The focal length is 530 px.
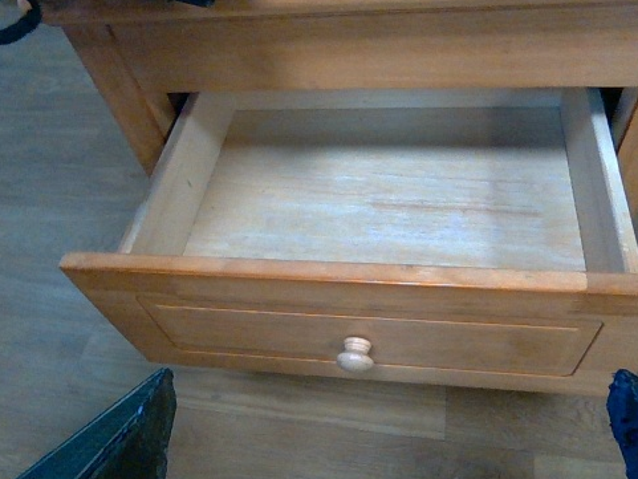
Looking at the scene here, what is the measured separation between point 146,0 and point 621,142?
1.162 ft

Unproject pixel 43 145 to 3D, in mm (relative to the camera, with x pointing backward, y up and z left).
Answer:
(-1089, 190, 557)

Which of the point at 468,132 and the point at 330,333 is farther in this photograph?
the point at 468,132

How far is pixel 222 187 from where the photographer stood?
19.69 inches

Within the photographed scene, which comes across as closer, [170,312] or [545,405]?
[170,312]

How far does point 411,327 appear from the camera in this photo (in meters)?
0.324

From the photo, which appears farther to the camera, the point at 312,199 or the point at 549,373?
the point at 312,199

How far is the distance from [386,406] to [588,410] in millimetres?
242

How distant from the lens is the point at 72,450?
7.4cm

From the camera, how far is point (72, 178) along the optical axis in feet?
3.323

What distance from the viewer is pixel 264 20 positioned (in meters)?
0.361

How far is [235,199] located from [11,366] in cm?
52.1

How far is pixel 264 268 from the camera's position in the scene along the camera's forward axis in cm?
30.5

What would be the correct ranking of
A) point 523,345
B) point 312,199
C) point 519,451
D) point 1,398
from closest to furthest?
1. point 523,345
2. point 312,199
3. point 519,451
4. point 1,398

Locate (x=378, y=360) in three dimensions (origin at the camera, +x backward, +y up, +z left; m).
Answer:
(-0.372, -0.086, -0.043)

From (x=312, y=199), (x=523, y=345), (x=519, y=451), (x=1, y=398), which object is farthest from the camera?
(x=1, y=398)

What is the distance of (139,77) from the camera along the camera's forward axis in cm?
41.8

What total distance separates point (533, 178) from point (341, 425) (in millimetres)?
376

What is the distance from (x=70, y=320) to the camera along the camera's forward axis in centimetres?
81.0

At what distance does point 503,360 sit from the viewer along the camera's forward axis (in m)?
0.342

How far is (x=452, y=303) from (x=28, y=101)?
1.199 metres

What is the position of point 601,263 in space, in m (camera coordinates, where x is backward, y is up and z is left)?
(-0.358, -0.017, -0.196)

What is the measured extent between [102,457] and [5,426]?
0.790m
